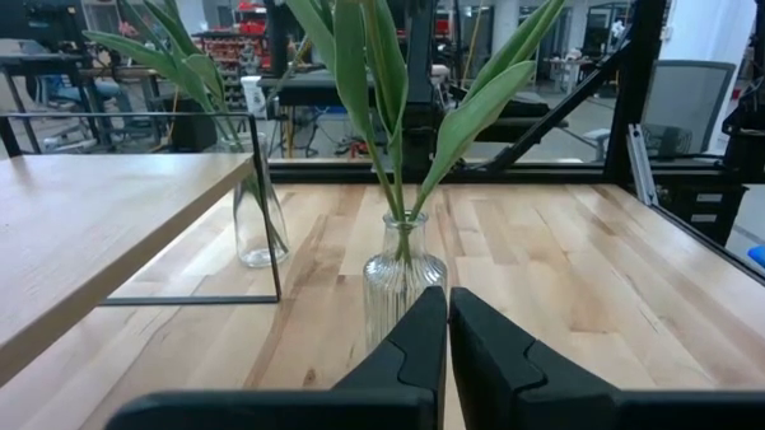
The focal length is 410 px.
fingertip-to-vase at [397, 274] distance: 15.2 centimeters
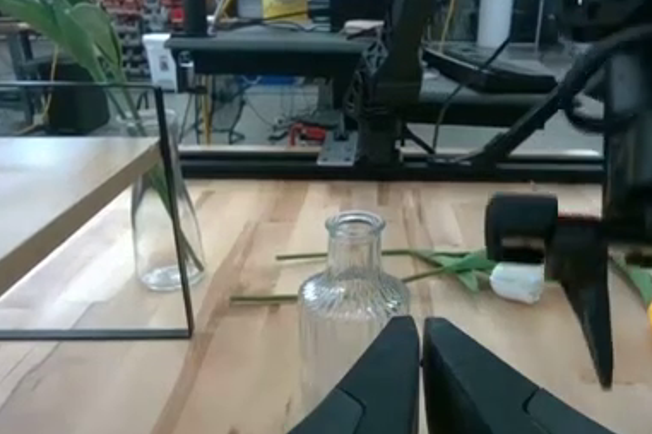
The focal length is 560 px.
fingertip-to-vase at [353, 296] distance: 15.6 centimeters
